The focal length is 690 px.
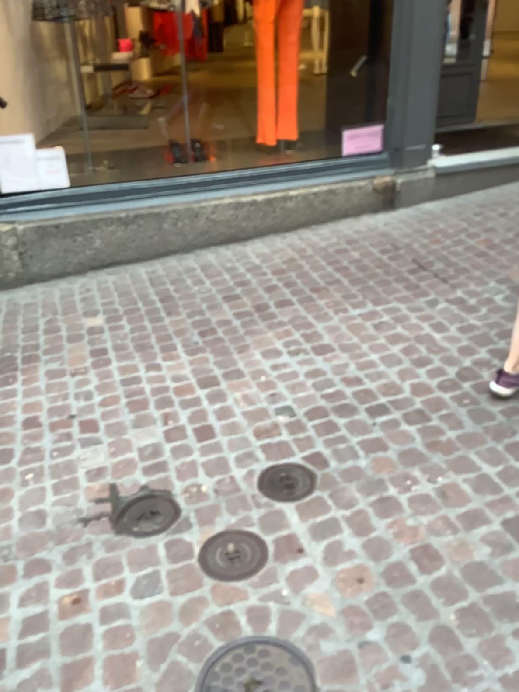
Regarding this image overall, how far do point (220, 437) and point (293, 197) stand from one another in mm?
2188

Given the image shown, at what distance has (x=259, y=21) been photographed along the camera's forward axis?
4.27 metres

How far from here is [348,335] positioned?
3.15 m

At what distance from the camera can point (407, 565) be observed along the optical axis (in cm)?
197

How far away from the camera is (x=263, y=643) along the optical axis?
5.85 ft

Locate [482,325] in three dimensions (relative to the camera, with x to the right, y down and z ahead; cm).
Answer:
(102, -9, 313)

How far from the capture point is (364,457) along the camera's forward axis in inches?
95.2

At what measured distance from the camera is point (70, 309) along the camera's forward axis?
142 inches

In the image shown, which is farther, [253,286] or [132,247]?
[132,247]

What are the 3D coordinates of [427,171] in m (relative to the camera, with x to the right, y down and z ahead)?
(1.11, -1.16, 4.54)

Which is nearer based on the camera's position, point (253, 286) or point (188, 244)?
point (253, 286)

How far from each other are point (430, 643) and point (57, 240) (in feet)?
9.85

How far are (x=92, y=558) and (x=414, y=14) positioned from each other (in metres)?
3.56

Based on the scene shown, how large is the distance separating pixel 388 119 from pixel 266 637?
3491 millimetres

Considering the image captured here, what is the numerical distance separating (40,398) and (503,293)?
2.25 m

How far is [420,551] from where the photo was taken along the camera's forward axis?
2.01 meters

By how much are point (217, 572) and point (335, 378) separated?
3.57ft

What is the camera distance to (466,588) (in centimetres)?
187

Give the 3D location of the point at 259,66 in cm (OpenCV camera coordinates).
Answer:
(0, -181, 441)

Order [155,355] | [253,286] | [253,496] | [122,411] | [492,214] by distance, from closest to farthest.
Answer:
1. [253,496]
2. [122,411]
3. [155,355]
4. [253,286]
5. [492,214]

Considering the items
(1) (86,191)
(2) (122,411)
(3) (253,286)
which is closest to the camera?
(2) (122,411)

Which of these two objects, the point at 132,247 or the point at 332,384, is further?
the point at 132,247

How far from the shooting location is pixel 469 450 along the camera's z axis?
7.85 ft
